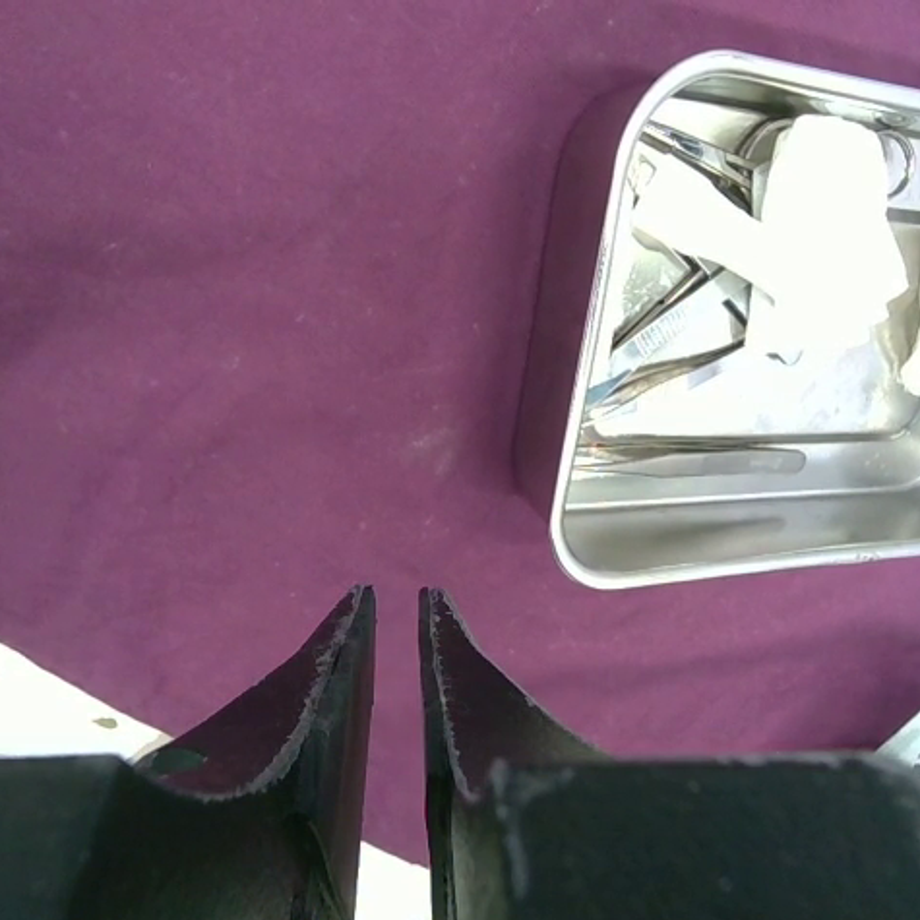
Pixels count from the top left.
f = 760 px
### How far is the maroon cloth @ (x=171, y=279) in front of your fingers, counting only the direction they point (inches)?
Around 3.8 in to go.

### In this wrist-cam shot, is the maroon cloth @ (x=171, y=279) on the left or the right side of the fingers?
Left, as far as I can tell.

